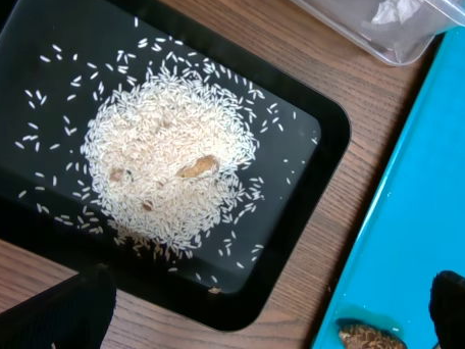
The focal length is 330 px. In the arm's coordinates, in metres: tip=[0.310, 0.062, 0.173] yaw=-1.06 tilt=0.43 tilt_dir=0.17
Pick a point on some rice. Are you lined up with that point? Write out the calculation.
Rice: pixel (172, 123)
Spot straight below the gripper: (239, 196)
Gap right in the picture ≈ -0.051 m
Gap up in the picture ≈ 0.056 m
Picture right, in the arm's axes = (cos(yaw), sin(yaw)) = (cos(-1.06), sin(-1.06)) = (0.489, -0.872)
Picture up, in the arm's axes = (-sin(yaw), cos(yaw)) = (0.872, 0.489)
Move = gap right × picture right + gap up × picture up = -0.051 × (0.489, -0.872) + 0.056 × (0.872, 0.489) = (0.024, 0.072) m
New position = tip + move = (0.310, 0.062) + (0.024, 0.072) = (0.334, 0.134) m
Distance to move = √(0.024² + 0.072²) = 0.076 m
Lined up (within 0.02 m)? 0.076 ≥ 0.02, so no
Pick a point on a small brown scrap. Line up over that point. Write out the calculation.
Small brown scrap: pixel (206, 163)
Spot straight below the gripper: (239, 196)
Gap right in the picture ≈ -0.027 m
Gap up in the picture ≈ 0.026 m
Picture right, in the arm's axes = (cos(yaw), sin(yaw)) = (cos(-1.06), sin(-1.06)) = (0.489, -0.872)
Picture up, in the arm's axes = (-sin(yaw), cos(yaw)) = (0.872, 0.489)
Move = gap right × picture right + gap up × picture up = -0.027 × (0.489, -0.872) + 0.026 × (0.872, 0.489) = (0.009, 0.036) m
New position = tip + move = (0.310, 0.062) + (0.009, 0.036) = (0.319, 0.098) m
Distance to move = √(0.009² + 0.036²) = 0.037 m
Already lined up (within 0.02 m)? 0.037 ≥ 0.02, so no
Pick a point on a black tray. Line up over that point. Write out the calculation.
Black tray: pixel (93, 17)
Spot straight below the gripper: (239, 196)
Gap right in the picture ≈ -0.110 m
Gap up in the picture ≈ 0.134 m
Picture right, in the arm's axes = (cos(yaw), sin(yaw)) = (cos(-1.06), sin(-1.06)) = (0.489, -0.872)
Picture up, in the arm's axes = (-sin(yaw), cos(yaw)) = (0.872, 0.489)
Move = gap right × picture right + gap up × picture up = -0.110 × (0.489, -0.872) + 0.134 × (0.872, 0.489) = (0.063, 0.161) m
New position = tip + move = (0.310, 0.062) + (0.063, 0.161) = (0.373, 0.223) m
Distance to move = √(0.063² + 0.161²) = 0.173 m
Already lined up (within 0.02 m)? 0.173 ≥ 0.02, so no
